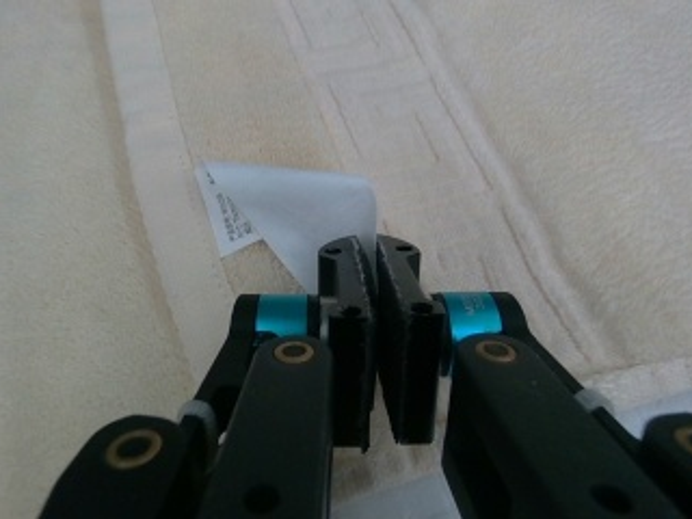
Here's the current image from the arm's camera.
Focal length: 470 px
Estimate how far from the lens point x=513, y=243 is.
About 17 centimetres from the camera.

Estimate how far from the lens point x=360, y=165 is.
About 19 centimetres from the camera.

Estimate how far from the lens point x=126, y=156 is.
About 19 centimetres from the camera.

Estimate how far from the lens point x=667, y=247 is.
About 17 centimetres from the camera.

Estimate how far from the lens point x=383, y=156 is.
About 19 centimetres from the camera.

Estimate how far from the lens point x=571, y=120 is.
About 19 centimetres from the camera.

